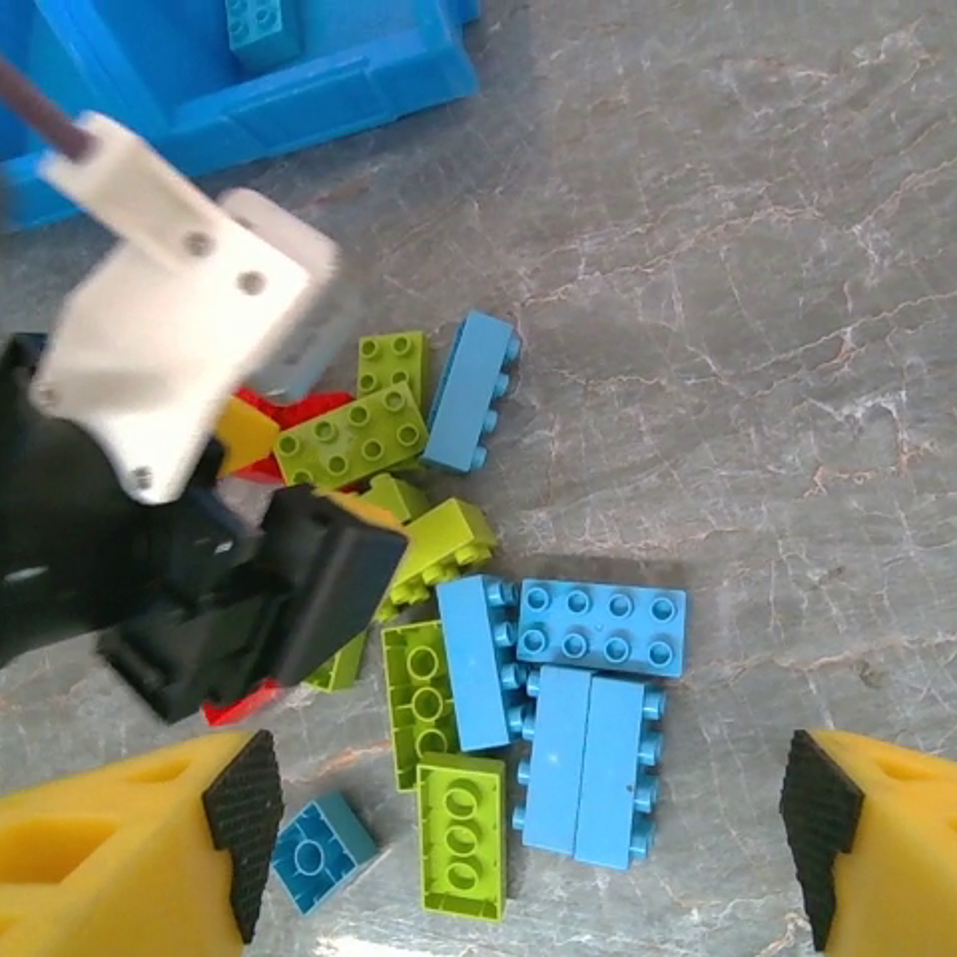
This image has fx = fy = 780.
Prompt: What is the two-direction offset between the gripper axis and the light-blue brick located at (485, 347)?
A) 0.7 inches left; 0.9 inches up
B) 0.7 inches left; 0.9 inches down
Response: B

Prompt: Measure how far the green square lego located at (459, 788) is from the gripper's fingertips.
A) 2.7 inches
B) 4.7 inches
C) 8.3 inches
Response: C

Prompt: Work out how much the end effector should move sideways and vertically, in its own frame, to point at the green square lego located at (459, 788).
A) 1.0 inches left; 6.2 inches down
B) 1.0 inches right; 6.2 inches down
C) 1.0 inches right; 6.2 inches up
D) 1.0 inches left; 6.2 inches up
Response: A

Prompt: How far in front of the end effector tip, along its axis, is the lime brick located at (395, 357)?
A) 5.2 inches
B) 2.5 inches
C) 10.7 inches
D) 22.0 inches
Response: C

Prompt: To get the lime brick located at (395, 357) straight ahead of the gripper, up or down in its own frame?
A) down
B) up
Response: A

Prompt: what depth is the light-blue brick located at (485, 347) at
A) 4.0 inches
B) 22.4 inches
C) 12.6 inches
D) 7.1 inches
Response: C

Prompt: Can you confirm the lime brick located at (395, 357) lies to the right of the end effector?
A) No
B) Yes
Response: A

